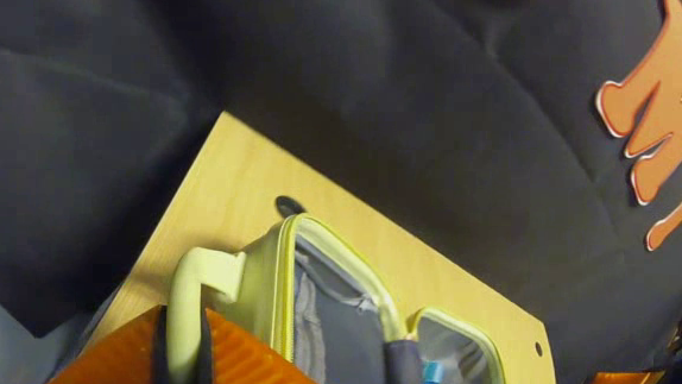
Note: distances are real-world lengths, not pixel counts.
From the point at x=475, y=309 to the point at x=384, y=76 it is five hundred fifty-three millimetres.
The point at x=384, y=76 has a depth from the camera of four hundred ninety-four millimetres.
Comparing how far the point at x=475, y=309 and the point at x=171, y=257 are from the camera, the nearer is the point at x=171, y=257.
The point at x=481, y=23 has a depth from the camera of four hundred thirty-six millimetres.
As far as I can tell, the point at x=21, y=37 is three hundred nineteen millimetres from the camera.
